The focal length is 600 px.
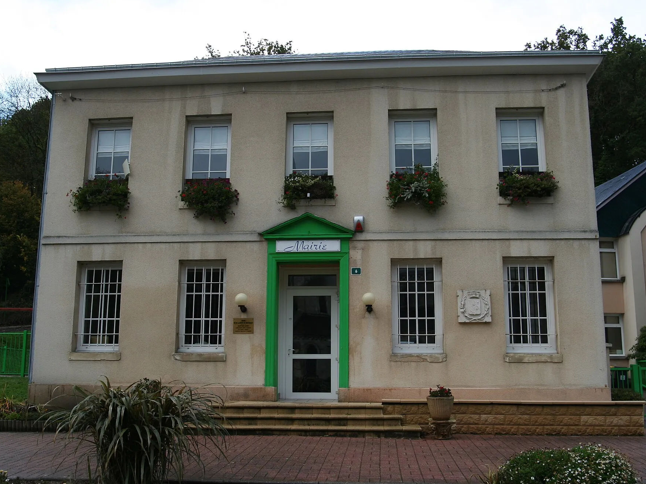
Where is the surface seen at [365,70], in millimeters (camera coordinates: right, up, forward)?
(853, 3431, 12013)

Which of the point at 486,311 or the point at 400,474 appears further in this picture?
the point at 486,311

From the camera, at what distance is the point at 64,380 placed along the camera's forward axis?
39.0 ft

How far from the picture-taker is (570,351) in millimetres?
11135

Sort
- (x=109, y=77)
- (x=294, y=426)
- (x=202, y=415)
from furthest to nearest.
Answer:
(x=109, y=77) > (x=294, y=426) > (x=202, y=415)

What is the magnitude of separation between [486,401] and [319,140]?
599 cm

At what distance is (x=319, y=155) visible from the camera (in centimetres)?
1231

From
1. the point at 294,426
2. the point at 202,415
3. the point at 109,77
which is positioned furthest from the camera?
the point at 109,77

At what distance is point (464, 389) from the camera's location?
11.1 m

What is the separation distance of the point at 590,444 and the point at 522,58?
7.68 metres

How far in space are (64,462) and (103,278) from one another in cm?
468

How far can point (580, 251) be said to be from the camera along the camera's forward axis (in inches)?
451

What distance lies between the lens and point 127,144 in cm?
1281

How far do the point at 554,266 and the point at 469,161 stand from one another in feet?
8.51

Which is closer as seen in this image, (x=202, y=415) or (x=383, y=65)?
(x=202, y=415)

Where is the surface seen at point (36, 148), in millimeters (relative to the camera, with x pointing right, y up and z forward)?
(-20516, 6697, 42988)

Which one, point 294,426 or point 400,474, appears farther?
point 294,426

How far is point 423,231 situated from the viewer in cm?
1166

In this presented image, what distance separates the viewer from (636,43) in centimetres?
3444

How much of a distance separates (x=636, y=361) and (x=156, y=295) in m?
15.5

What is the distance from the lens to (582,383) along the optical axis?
1105 centimetres

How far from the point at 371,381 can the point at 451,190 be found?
3989 mm

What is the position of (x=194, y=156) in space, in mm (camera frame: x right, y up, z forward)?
(-2693, 1782, 12578)
